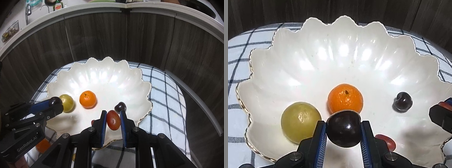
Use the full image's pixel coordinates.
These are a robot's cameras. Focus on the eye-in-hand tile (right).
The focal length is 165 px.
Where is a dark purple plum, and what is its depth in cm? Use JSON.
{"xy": [344, 129], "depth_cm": 10.8}
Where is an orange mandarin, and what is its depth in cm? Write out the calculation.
Location: (345, 98)
Edges: (327, 99), (363, 98)
Size in pixels = √((363 − 327)² + (99 − 98)²) = 36 px
Real size ≈ 4.6 cm
Depth = focal length × real size ÷ size in pixels = 165 × 4.6 ÷ 36 = 21.1 cm
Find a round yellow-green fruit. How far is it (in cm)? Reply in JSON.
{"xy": [300, 120], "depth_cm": 16.3}
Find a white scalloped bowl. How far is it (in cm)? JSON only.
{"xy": [345, 60], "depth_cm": 29.2}
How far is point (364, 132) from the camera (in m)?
0.105
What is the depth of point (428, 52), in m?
0.357
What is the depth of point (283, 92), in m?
0.226
